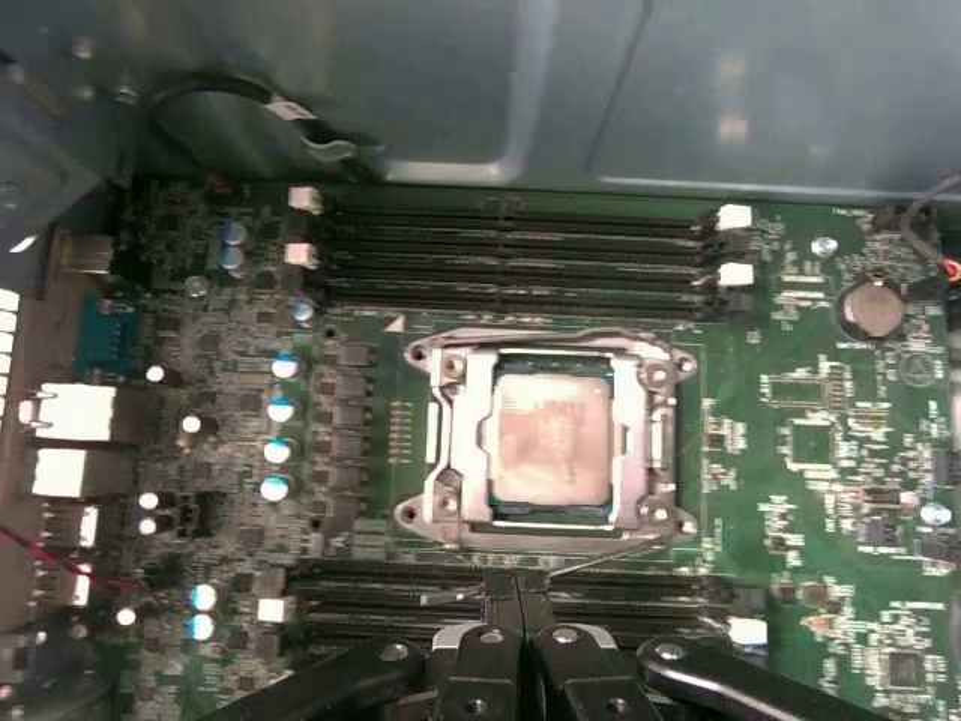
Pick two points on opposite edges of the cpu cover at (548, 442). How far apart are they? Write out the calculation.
True size ≈ 8.4 cm
Edges: (429, 442), (675, 444)
Size in the image = sqrt((675 - 429)^2 + (444 - 442)^2) = 246 px
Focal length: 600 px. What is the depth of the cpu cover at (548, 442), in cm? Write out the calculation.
Distance = focal length * true size / size in the image = 600 * 8.4 / 246 = 20.5 cm
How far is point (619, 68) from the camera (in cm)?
15.2
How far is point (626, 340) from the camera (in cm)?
21.0
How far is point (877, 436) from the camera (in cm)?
20.8
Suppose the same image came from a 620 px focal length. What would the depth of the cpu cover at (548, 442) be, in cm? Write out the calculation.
Distance = focal length * true size / size in the image = 620 * 8.4 / 246 = 21.2 cm
